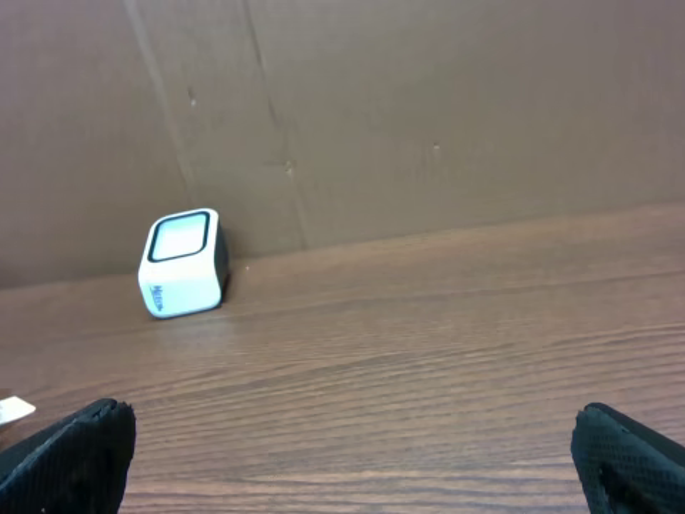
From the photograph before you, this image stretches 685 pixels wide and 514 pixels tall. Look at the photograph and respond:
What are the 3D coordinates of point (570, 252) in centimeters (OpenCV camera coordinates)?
(25.0, -0.6, 50.0)

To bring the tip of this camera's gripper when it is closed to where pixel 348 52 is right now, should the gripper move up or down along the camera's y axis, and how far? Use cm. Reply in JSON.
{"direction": "up", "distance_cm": 27.6}

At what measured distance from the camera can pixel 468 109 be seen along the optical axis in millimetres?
553

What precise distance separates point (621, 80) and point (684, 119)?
3.58 inches

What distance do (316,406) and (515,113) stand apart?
0.413 m

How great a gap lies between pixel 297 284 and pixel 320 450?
262mm

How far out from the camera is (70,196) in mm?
674

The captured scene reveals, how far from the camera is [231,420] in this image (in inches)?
14.54

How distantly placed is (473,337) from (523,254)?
0.163m

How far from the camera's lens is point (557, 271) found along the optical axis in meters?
0.469

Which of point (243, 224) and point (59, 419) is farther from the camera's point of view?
point (243, 224)

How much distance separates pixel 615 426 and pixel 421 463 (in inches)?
9.51

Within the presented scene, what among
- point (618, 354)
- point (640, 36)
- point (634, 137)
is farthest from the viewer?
point (634, 137)

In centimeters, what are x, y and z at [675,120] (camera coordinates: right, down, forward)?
(39.3, -16.1, 52.9)

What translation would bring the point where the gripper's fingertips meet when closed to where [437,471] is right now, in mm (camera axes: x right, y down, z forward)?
(57, 101, 194)

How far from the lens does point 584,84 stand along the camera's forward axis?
52.6 cm

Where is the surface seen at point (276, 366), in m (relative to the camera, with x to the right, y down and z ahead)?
(-0.060, 0.099, 0.422)

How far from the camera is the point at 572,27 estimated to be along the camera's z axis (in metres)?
0.503

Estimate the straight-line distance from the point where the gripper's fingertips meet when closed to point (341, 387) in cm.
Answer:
29.4

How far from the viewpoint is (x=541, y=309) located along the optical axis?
1.375 ft

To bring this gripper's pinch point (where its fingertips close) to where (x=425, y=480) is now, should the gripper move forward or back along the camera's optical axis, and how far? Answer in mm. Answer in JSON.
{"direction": "forward", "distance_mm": 191}

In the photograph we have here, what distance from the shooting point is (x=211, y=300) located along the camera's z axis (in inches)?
21.30

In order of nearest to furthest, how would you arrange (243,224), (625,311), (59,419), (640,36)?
(625,311) < (59,419) < (640,36) < (243,224)

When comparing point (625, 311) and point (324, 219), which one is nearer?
point (625, 311)

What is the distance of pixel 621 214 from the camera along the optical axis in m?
0.558

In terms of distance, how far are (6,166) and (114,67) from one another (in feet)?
0.768

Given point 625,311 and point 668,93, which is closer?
point 625,311
